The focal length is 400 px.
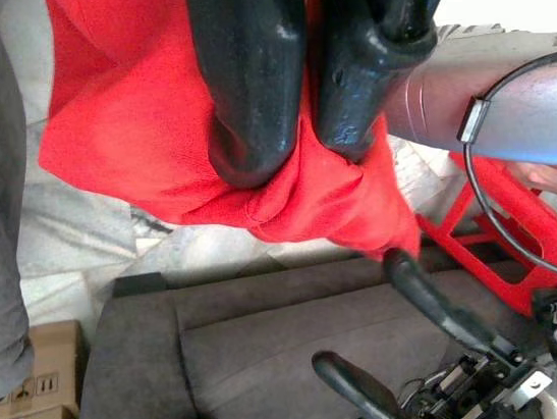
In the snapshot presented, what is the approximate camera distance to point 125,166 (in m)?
0.107

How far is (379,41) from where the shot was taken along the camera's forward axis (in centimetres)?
5.8

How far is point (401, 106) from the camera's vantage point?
345mm

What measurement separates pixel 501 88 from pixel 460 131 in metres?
0.038

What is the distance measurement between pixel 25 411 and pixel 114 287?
0.331 m

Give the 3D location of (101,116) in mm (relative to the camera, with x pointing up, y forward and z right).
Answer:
(24, 101, -45)

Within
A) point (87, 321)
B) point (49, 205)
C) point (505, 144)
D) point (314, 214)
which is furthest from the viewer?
point (87, 321)

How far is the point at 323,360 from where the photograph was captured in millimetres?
252

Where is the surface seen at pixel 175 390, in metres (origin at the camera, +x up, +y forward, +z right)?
(-0.390, 0.875, -0.221)

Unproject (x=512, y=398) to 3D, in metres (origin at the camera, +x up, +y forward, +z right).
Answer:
(-0.095, 0.208, 0.118)

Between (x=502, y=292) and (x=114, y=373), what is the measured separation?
3.274 feet

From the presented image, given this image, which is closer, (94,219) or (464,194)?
(94,219)

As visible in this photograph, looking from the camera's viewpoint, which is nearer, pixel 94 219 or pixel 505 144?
pixel 505 144

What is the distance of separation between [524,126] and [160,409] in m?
0.848

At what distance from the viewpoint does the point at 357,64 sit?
6.1 centimetres

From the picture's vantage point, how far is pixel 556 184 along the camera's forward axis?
3.445 ft

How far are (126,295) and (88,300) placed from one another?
0.452ft

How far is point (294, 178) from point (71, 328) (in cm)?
120.0

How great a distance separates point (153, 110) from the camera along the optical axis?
0.316 feet

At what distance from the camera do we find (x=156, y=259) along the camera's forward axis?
107.9 centimetres

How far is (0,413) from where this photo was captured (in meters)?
0.930

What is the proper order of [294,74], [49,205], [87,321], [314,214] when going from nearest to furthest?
[294,74]
[314,214]
[49,205]
[87,321]

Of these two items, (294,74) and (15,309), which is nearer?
(294,74)
